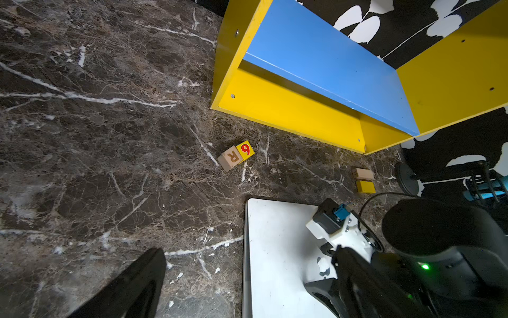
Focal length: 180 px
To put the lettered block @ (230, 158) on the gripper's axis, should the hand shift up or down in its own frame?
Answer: Down.
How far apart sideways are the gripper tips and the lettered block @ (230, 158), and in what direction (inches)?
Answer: 1.3 inches left.
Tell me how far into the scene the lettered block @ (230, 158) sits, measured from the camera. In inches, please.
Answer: 12.3 inches.
